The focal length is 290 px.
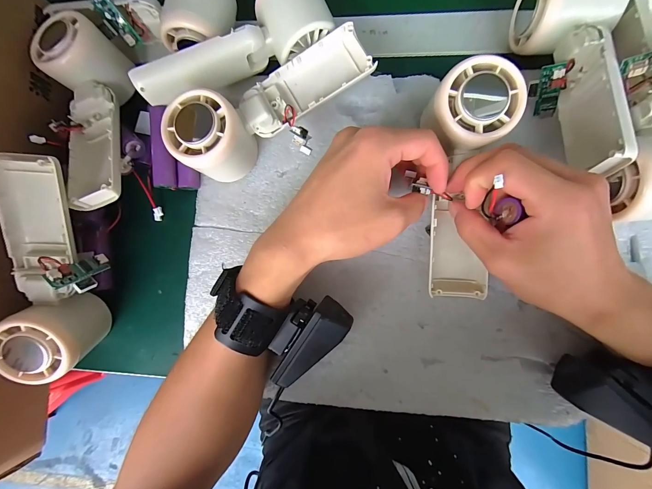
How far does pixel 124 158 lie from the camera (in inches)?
9.60

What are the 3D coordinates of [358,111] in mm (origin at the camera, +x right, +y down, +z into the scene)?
(29, -117, 253)

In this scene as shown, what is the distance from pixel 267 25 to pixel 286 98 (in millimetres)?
58

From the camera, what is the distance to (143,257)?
26.9 centimetres

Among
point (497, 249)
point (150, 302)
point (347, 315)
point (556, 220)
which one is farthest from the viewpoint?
point (150, 302)

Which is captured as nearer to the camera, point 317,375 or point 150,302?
point 317,375

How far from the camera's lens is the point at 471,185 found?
0.178 metres

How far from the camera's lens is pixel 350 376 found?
23.2 cm

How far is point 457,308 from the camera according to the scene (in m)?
0.229

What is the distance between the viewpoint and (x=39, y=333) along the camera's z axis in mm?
207

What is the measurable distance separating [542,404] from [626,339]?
79 mm

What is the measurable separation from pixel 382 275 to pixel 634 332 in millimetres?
152

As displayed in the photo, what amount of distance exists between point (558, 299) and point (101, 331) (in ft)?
1.131

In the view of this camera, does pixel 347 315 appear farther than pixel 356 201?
Yes

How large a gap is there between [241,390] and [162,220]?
0.172 m

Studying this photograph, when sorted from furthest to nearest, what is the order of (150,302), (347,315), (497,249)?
(150,302)
(347,315)
(497,249)

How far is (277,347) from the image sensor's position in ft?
0.659

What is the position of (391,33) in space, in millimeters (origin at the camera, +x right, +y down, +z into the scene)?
(61, -195, 266)

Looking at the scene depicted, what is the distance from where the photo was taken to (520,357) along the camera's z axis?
220mm

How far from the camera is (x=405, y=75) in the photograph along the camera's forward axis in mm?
255

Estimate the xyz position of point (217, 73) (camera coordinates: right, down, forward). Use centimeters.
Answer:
(-8.9, -14.0, 23.5)

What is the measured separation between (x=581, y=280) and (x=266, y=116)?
231 millimetres

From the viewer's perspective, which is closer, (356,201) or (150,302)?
(356,201)
